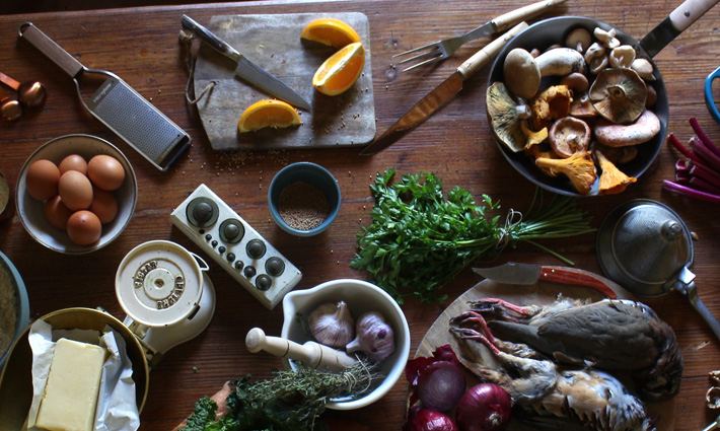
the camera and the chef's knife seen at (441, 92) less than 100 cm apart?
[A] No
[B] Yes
A

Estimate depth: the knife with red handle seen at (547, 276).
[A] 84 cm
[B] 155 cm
B

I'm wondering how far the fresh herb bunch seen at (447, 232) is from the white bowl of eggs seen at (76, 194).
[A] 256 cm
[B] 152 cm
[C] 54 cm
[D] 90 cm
C

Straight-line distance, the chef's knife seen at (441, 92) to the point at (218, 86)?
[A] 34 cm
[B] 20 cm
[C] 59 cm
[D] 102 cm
A

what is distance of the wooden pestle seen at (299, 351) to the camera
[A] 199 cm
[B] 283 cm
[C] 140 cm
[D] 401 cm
C

